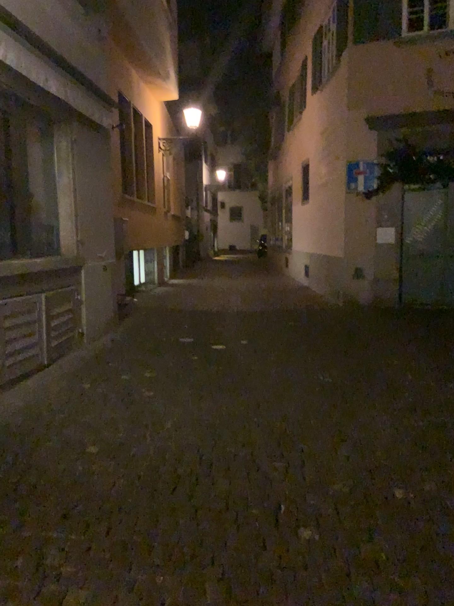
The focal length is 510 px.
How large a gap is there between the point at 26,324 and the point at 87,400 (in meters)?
1.16

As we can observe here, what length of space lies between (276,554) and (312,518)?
358mm

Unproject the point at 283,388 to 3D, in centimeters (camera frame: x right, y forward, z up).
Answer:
(53, 464, -84)

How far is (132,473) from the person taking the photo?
2973 mm

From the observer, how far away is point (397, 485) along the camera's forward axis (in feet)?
9.76

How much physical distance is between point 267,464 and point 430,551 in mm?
1074

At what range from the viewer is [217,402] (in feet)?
13.9

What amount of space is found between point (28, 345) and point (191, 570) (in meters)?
3.22

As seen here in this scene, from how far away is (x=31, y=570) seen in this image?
214 cm

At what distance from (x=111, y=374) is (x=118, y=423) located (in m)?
1.25

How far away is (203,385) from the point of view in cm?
464

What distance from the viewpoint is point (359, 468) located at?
3.16 m

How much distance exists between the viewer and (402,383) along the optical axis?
190 inches

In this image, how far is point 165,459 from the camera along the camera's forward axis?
317 cm

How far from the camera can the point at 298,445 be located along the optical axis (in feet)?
11.3

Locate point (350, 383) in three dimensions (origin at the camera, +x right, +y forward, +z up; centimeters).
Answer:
(118, 482, -83)

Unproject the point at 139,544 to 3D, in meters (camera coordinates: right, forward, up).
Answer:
(-0.40, 2.33, -1.14)

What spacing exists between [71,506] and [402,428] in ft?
7.98
